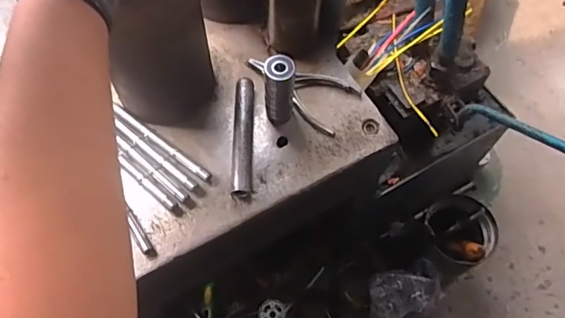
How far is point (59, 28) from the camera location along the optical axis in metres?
0.267

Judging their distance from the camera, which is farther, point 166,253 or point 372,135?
point 372,135

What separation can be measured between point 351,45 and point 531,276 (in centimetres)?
57.6

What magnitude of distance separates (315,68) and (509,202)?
0.604 m

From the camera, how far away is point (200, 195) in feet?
1.671

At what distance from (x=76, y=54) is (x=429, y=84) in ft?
1.723

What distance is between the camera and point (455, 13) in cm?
58.4

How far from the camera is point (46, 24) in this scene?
0.265 meters

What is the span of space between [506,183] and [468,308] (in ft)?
0.907

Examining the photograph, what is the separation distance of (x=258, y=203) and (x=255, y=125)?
0.097 m

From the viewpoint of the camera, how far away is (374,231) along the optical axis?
0.917 metres

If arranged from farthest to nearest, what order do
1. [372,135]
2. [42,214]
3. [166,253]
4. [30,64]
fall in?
[372,135] → [166,253] → [30,64] → [42,214]

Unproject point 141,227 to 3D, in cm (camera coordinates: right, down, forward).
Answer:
(-14.3, 7.0, 48.7)

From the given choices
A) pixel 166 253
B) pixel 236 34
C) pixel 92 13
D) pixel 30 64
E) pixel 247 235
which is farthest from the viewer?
pixel 247 235

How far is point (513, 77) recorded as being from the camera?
44.35 inches

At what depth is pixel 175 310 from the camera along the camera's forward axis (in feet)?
2.811

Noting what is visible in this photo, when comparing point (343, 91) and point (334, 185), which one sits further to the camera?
point (334, 185)

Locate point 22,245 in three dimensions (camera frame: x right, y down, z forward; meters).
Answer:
(-0.113, 0.037, 0.208)

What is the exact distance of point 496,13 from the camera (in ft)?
3.886

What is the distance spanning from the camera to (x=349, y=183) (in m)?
0.921

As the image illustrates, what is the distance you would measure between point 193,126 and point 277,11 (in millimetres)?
162

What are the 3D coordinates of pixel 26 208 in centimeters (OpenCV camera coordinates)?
(-11.6, 2.2, 21.8)

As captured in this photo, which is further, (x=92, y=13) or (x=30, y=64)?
(x=92, y=13)
